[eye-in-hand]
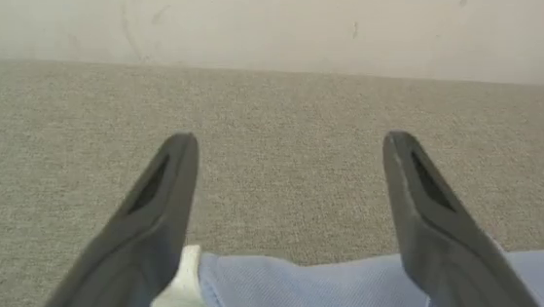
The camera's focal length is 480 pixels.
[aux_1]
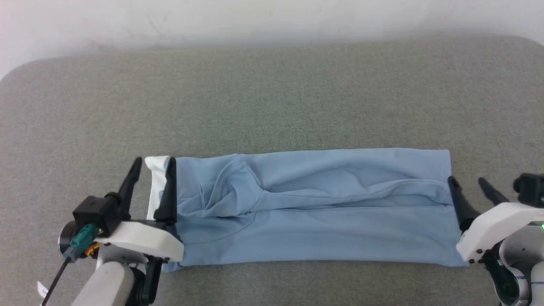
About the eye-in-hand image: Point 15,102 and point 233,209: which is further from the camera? point 15,102
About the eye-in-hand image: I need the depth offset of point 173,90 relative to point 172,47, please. -17.3 centimetres
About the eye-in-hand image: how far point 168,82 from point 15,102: 10.8 centimetres
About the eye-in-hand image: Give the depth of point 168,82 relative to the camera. 38.9 centimetres
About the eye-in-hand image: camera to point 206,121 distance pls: 34.4 centimetres
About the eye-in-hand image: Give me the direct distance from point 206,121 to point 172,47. 24.0 centimetres
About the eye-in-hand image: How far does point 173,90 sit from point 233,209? 14.4 centimetres
